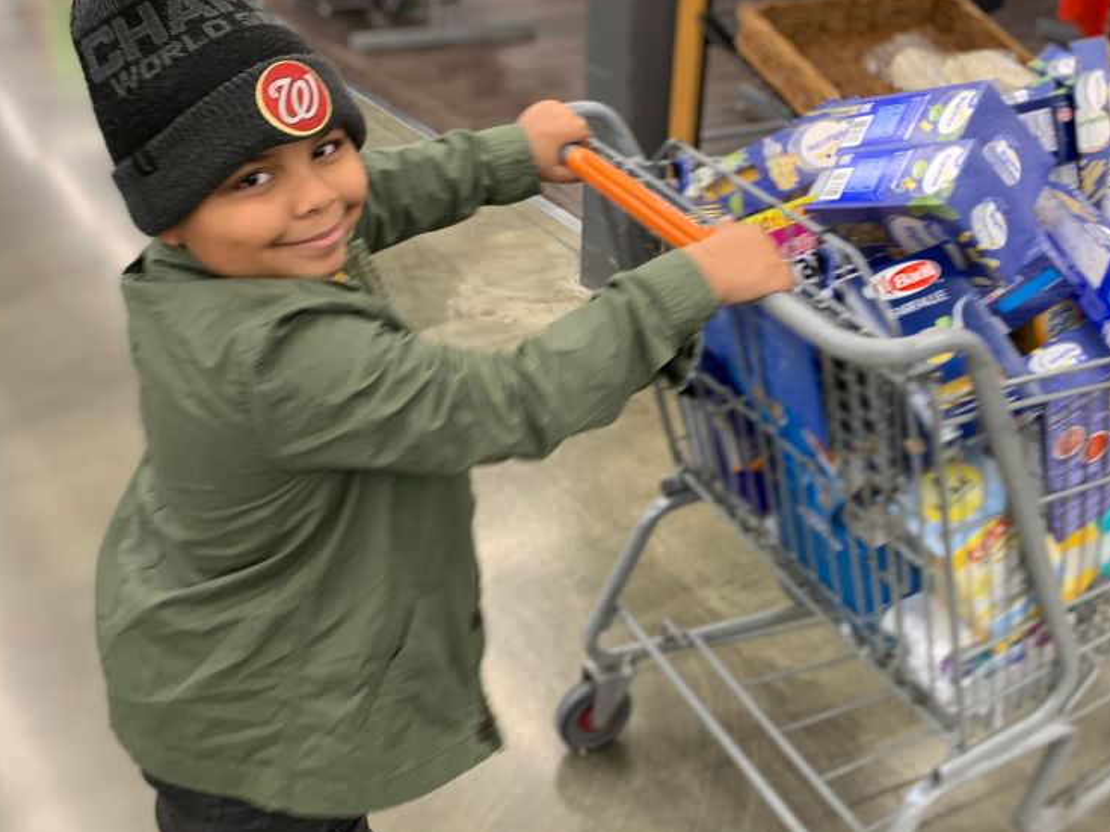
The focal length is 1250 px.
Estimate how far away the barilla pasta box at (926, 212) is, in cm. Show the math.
Opposite edges: (812, 186), (1043, 255)
Physical size ≈ 25.3 cm
Size in pixels = √((1043 − 812)² + (255 − 186)²) = 241 px
Distance = focal length × physical size / size in pixels = 1250 × 25.3 / 241 = 131.2 cm
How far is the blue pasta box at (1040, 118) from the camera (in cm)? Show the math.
Opposite edges: (1022, 88), (1076, 158)
Physical size ≈ 11.2 cm
Size in pixels = √((1076 − 1022)² + (158 − 88)²) = 88 px
Distance = focal length × physical size / size in pixels = 1250 × 11.2 / 88 = 159.1 cm
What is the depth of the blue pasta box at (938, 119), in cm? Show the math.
Opposite edges: (824, 107), (1026, 123)
Physical size ≈ 22.0 cm
Size in pixels = √((1026 − 824)² + (123 − 107)²) = 203 px
Distance = focal length × physical size / size in pixels = 1250 × 22.0 / 203 = 135.5 cm
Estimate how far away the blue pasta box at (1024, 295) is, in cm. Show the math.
Opposite edges: (1001, 320), (1061, 269)
Physical size ≈ 8.6 cm
Size in pixels = √((1061 − 1001)² + (320 − 269)²) = 79 px
Distance = focal length × physical size / size in pixels = 1250 × 8.6 / 79 = 136.1 cm
